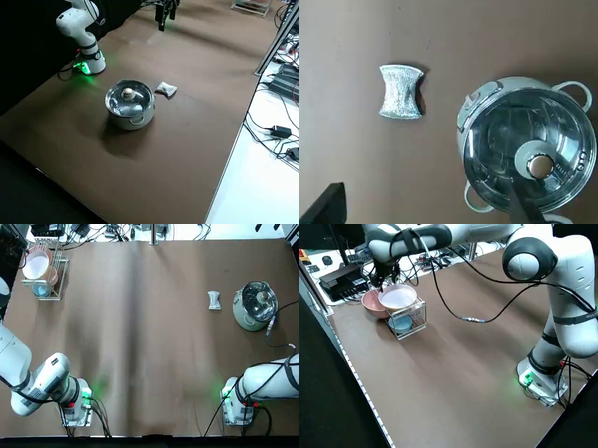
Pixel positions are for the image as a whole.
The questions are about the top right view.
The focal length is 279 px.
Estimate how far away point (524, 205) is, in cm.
11.5
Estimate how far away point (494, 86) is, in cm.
52.5
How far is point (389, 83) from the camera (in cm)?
60.3
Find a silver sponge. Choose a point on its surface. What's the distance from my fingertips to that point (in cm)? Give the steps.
Where the fingertips would meet: pixel (430, 185), depth: about 15.6 cm
Silver sponge: pixel (401, 92), depth: about 60.2 cm
Ahead = object depth - fingertip depth = 60.2 - 15.6 = 44.6 cm
Right of the fingertips: about -8.7 cm
Down from the fingertips: about -4.6 cm
Total distance = sqrt(ahead^2 + right^2 + down^2) = sqrt(44.6^2 + (-8.7)^2 + (-4.6)^2) = 45.7 cm
